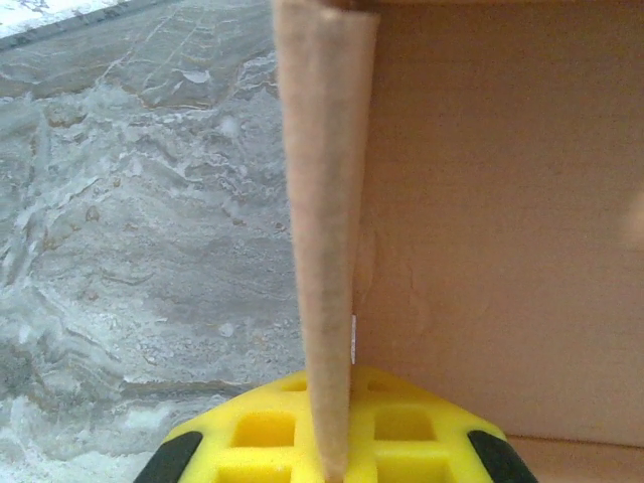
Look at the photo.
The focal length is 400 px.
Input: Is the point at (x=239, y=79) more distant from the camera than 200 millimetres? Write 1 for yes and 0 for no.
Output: 1
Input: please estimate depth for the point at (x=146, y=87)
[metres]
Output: 0.374
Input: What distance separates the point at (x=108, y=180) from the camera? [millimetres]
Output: 349
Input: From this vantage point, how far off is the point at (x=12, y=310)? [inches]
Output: 12.9
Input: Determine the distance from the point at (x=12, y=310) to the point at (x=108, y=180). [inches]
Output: 5.3
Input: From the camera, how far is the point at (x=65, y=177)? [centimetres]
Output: 36.0
